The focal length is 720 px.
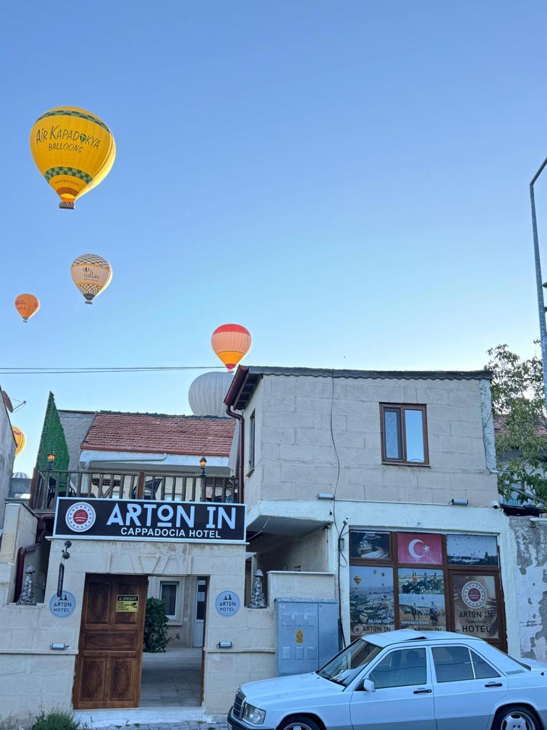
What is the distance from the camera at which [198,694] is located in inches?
584

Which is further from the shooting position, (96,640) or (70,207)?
(70,207)

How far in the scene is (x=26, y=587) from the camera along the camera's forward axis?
13133 mm

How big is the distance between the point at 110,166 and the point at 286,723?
18.4m

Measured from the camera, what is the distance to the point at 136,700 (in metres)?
13.4

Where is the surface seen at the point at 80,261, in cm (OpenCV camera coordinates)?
(-750, -401, 2816)

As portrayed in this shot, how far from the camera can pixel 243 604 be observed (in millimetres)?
13703

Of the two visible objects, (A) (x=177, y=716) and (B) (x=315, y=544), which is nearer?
(A) (x=177, y=716)

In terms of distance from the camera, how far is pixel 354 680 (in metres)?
9.84

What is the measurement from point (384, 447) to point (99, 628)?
21.9ft

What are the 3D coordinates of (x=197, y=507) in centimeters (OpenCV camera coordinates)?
(-147, 276, 1408)

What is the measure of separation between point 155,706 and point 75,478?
11.6 m

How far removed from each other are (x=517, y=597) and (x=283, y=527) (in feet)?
16.3

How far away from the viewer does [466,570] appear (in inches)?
579

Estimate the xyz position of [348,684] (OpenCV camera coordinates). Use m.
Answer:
(1.01, 4.34, 9.87)

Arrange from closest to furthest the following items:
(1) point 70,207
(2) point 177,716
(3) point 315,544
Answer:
(2) point 177,716, (3) point 315,544, (1) point 70,207

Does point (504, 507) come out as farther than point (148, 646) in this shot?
No

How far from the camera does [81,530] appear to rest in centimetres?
1355

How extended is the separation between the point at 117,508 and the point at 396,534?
5.58 metres

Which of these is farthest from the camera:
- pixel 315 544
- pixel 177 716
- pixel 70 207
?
pixel 70 207

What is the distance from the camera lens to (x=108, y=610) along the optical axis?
1382 centimetres

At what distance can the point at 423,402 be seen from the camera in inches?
614

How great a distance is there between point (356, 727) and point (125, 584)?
600cm
